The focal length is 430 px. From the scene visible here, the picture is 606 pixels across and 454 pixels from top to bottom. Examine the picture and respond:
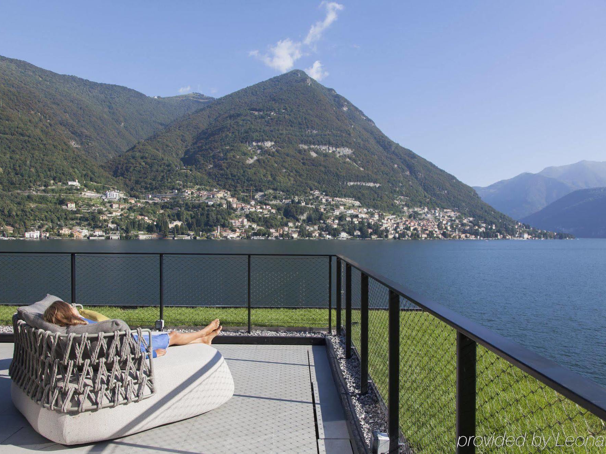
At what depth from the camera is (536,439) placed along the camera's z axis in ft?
8.36

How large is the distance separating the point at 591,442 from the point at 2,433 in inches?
129

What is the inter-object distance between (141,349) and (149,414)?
0.43 meters

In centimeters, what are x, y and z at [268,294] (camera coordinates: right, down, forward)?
(-155, 309, 1961)

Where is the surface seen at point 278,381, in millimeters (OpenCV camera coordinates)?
(-206, 1313, 3654)

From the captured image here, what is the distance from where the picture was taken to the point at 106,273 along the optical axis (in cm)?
2755

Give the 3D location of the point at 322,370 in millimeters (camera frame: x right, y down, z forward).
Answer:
(179, 1329, 3992)

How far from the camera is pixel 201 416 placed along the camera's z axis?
9.70 ft

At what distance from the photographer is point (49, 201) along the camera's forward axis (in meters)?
69.0

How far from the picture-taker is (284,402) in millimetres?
3207

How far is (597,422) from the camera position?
9.76 feet

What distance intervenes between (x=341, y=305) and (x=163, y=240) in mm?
67506

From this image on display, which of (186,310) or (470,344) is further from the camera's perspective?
(186,310)

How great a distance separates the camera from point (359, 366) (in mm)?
4139

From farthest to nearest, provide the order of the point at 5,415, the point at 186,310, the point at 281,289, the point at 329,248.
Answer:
the point at 329,248
the point at 281,289
the point at 186,310
the point at 5,415

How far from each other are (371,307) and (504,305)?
20274mm

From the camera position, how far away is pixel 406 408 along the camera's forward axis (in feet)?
11.8

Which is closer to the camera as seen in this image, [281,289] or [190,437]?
[190,437]

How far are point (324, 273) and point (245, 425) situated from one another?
27225 mm

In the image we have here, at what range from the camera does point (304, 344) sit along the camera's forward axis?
4.86 metres

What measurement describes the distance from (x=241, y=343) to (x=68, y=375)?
8.77 ft

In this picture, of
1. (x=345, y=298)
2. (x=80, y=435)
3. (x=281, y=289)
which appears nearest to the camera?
(x=80, y=435)
